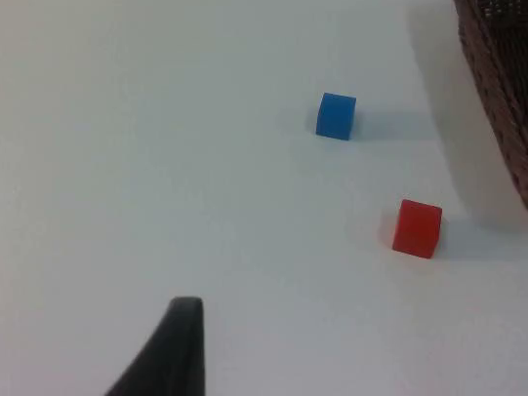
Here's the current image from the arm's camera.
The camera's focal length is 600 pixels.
The large blue block at (336,115): how wide in centimeters? Round it.
Answer: 3 cm
closest to cam between the large blue block at (336,115) and the red block at (416,237)?
Answer: The red block
